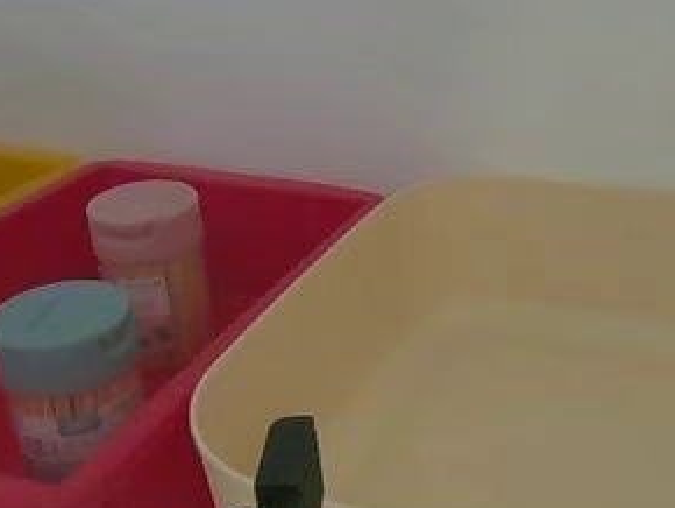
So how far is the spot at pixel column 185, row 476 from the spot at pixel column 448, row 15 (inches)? ~9.6 inches
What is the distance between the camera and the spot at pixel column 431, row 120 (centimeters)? ~46.6 centimeters
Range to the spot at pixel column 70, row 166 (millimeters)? ~536 millimeters
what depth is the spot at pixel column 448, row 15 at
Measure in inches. ~17.2 inches
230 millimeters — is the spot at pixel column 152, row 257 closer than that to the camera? Nope
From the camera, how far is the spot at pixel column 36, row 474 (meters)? ~0.358 meters
